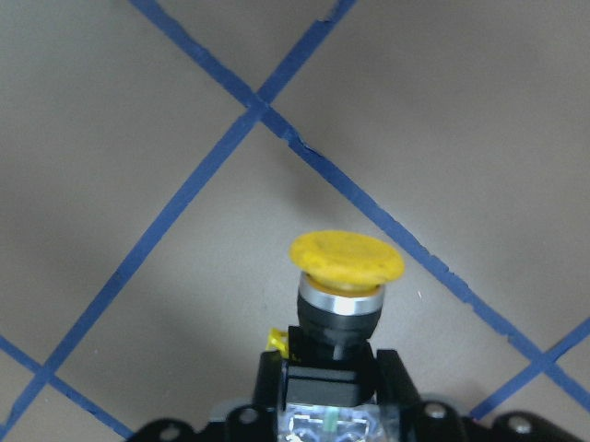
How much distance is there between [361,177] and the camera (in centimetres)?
24.3

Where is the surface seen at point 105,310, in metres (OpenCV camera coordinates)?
(-0.125, 0.058, 0.281)

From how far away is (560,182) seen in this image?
23.6 cm

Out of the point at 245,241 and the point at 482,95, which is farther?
the point at 245,241

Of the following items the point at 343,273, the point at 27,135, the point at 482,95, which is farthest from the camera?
the point at 27,135

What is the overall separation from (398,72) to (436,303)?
138mm

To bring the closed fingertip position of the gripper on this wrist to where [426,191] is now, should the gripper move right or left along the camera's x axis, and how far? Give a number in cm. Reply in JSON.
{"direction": "right", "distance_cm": 6.2}

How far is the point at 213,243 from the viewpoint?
0.26m

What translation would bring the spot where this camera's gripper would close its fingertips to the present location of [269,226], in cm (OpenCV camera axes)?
(-2.8, -5.5, 9.6)

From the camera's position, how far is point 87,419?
12.13 inches

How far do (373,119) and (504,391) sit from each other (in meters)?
0.19

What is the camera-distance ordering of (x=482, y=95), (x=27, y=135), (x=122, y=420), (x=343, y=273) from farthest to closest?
(x=122, y=420) > (x=27, y=135) > (x=482, y=95) > (x=343, y=273)

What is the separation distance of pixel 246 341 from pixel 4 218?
0.17m

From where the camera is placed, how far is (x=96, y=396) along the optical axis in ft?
0.99

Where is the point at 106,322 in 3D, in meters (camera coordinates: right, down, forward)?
(-0.126, 0.067, 0.283)

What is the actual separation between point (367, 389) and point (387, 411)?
0.034ft

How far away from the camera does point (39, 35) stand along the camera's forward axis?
0.23 m

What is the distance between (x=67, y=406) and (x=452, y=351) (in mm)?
270

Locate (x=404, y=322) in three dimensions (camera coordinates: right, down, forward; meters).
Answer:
(0.067, 0.063, 0.267)

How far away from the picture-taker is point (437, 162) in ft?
0.78

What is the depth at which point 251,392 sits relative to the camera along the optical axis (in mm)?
291

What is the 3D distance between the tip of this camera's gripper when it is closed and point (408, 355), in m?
0.13

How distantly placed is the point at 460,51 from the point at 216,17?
129 mm

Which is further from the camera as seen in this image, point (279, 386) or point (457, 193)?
point (457, 193)

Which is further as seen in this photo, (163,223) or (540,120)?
(163,223)

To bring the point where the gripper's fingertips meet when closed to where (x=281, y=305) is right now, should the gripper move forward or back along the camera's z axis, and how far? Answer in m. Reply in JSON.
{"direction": "forward", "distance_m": 0.110}

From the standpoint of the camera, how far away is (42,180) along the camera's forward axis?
10.16 inches
